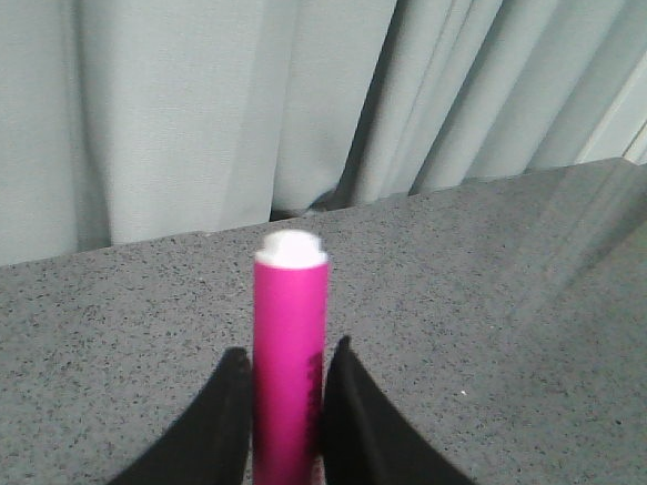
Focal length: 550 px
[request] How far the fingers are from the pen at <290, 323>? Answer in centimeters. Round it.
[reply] 3 cm.
